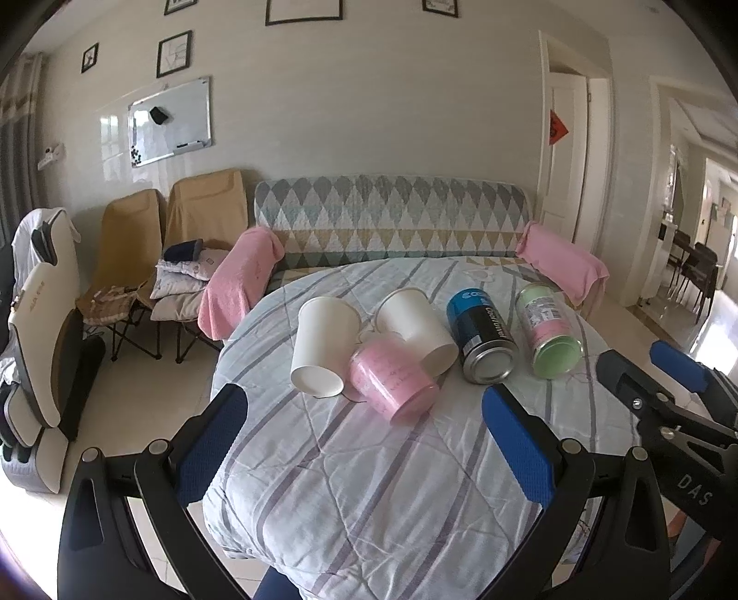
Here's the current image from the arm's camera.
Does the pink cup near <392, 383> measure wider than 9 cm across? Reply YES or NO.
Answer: NO
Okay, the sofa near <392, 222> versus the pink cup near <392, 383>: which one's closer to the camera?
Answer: The pink cup
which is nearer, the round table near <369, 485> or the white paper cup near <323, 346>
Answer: The round table
